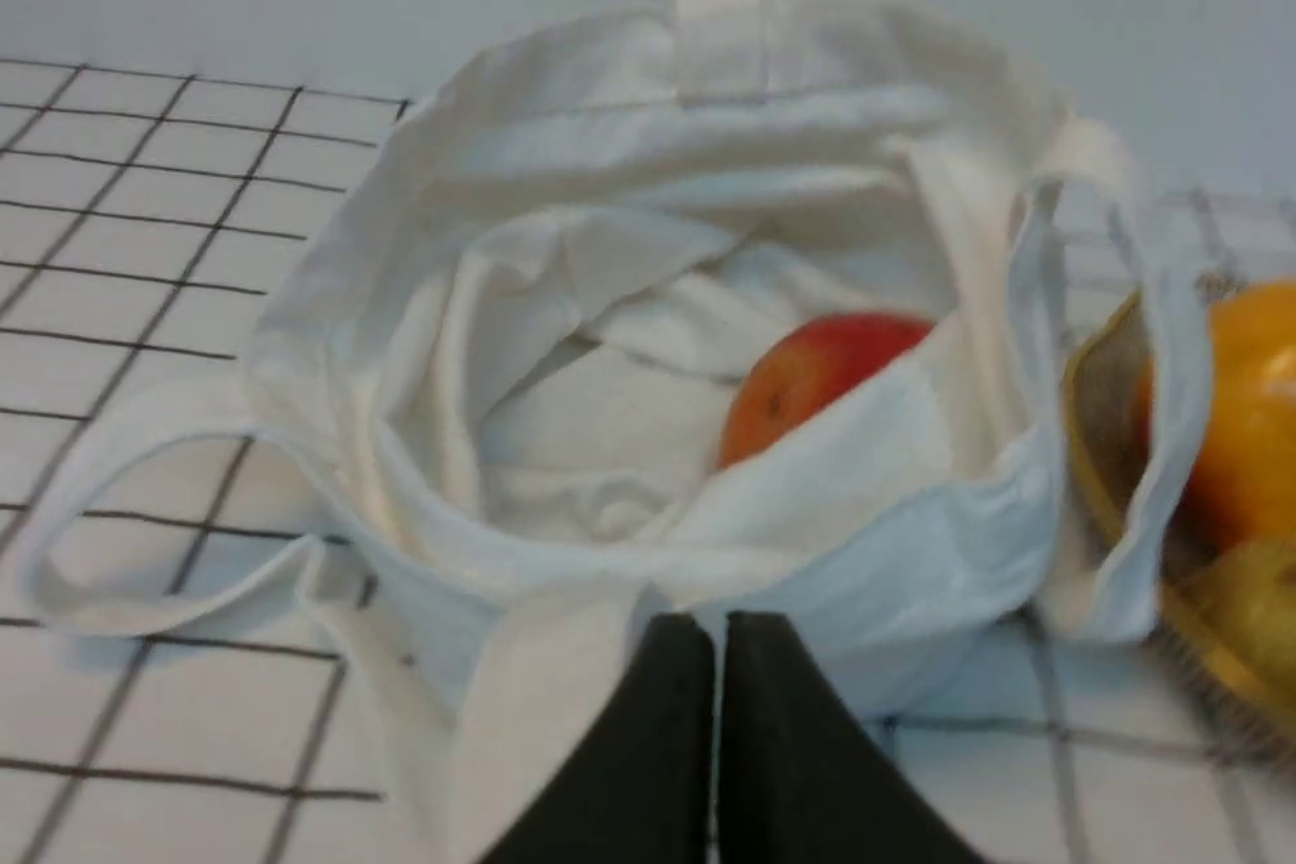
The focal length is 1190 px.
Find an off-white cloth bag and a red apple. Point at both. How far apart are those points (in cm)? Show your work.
Off-white cloth bag: at (724, 166), depth ≈ 34.7 cm
Red apple: at (841, 347), depth ≈ 30.9 cm
Offset across the image ≈ 6.2 cm
Depth offset = 34.7 - 30.9 = 3.8 cm
Straight-line distance = √(offset across the image² + depth offset²) = √(6.2² + 3.8²) = 7.3 cm
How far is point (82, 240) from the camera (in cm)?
41.5
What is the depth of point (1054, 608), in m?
0.32
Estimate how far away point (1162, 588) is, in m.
0.32
